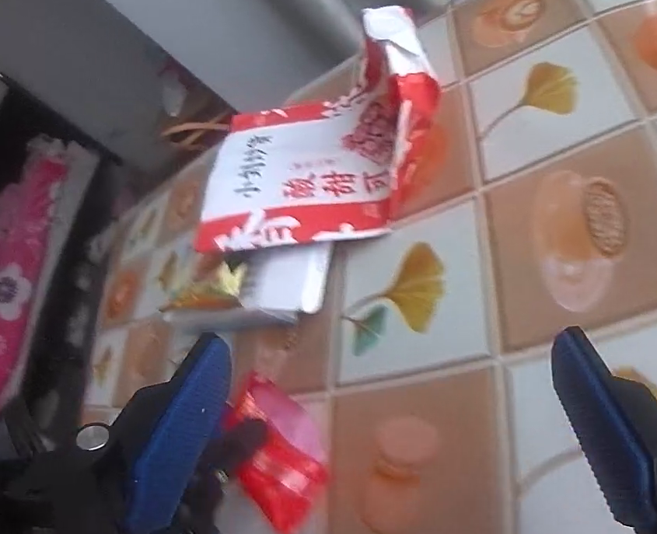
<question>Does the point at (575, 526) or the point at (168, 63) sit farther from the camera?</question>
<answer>the point at (168, 63)</answer>
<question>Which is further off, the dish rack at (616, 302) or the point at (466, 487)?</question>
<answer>There isn't a dish rack in this view.</answer>
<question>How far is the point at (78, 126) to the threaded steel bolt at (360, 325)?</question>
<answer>The camera can't see the threaded steel bolt from here.</answer>
